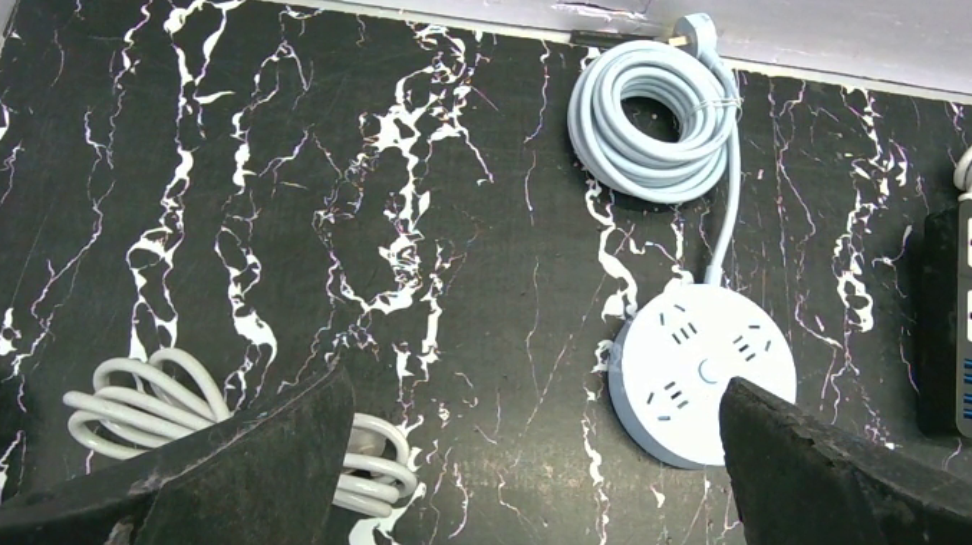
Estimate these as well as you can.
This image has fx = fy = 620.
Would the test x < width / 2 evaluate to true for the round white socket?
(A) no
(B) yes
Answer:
(A)
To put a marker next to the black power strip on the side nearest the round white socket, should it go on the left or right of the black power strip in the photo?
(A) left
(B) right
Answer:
(A)
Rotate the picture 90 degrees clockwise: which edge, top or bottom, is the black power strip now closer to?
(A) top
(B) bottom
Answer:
(B)
